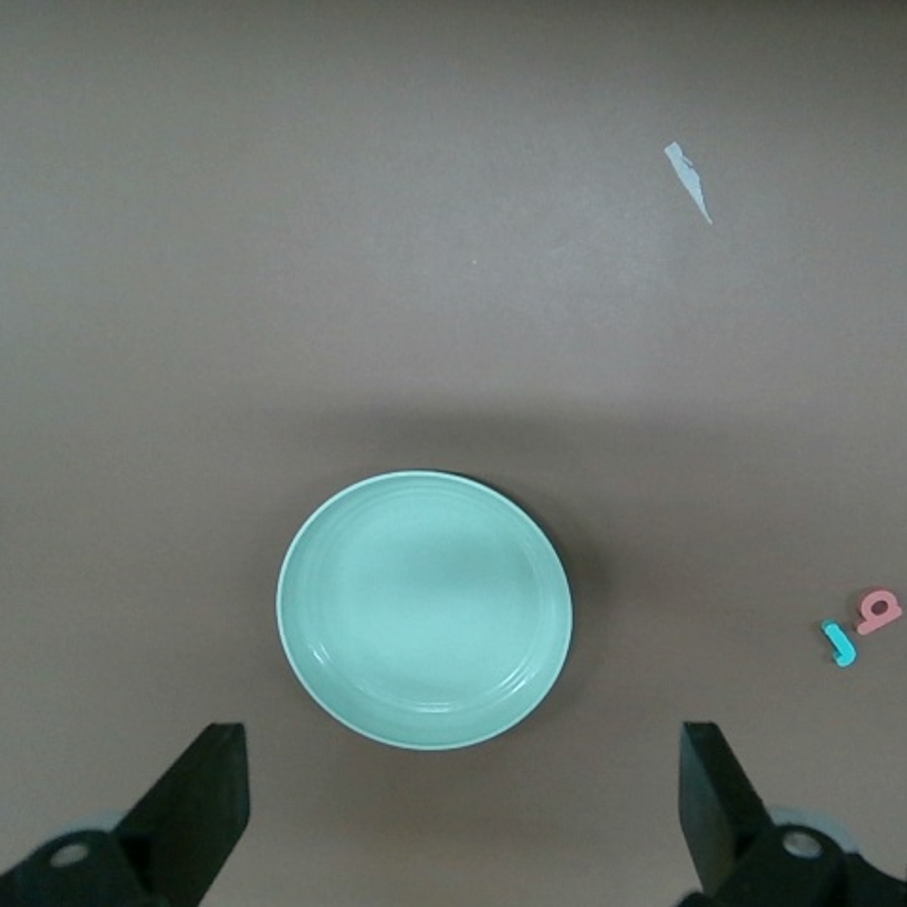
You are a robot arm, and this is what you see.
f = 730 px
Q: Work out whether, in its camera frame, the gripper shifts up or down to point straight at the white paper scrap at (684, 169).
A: up
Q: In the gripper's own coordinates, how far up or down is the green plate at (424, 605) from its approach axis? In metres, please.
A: down by 0.068
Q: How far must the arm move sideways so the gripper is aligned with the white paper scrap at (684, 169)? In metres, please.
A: right by 0.118
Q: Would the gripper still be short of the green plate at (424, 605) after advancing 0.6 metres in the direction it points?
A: nope
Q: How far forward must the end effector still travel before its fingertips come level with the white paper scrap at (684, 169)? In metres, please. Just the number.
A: 0.312
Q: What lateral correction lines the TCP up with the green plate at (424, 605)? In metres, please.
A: left by 0.051
